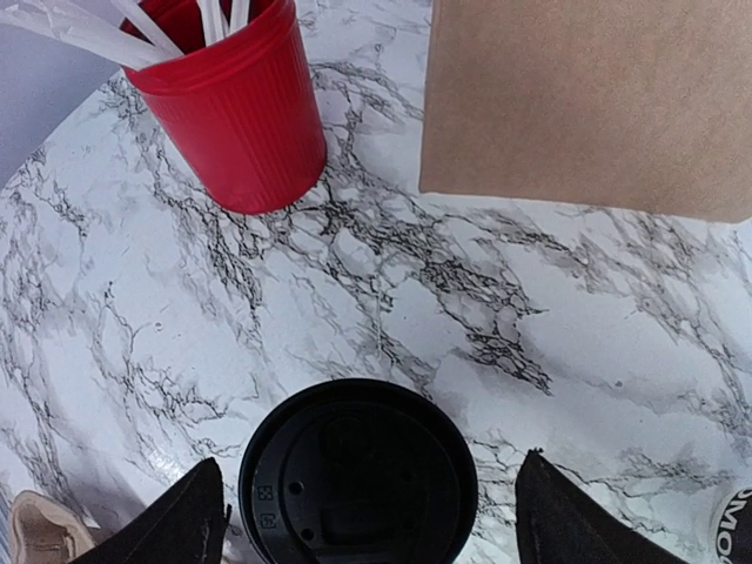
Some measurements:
Prompt: A tight bounding box around the red cup at column 233, row 102 must grow to also include the black cup at column 358, row 470. Which side edge has to be pushed outward, the left or right one? Return JSON.
Response: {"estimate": "right"}

Prompt: In the camera image, which one lacks the other on its left side: the red cup at column 233, row 102 or the black cup at column 358, row 470? Return JSON.
Response: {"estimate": "the red cup"}

